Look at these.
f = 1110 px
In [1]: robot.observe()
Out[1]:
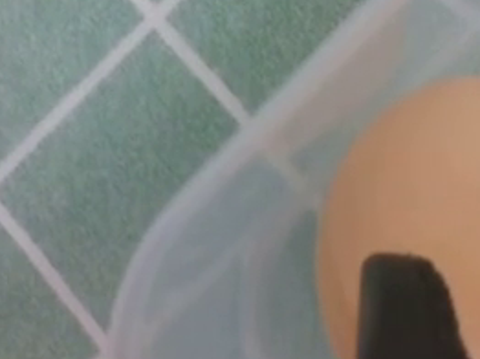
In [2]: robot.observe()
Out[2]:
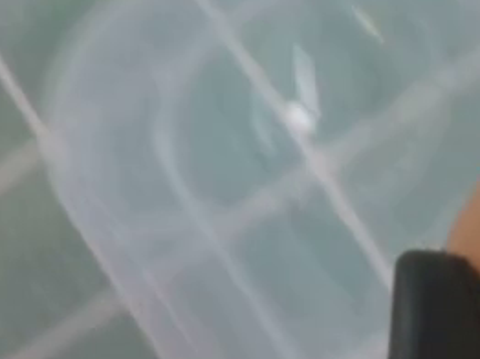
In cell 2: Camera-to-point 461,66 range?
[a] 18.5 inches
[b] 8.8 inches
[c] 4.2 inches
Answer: b
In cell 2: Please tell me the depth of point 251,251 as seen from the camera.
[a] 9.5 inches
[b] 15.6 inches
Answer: a
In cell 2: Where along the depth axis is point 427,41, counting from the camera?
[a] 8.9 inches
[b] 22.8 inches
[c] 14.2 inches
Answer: a
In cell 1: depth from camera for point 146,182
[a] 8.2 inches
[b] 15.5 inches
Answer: a
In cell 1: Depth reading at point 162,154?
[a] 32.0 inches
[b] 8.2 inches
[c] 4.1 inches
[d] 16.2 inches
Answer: b
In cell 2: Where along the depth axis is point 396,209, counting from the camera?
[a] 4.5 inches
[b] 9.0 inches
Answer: b
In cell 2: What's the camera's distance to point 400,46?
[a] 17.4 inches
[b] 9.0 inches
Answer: b
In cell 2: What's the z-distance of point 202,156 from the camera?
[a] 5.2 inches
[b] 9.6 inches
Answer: b
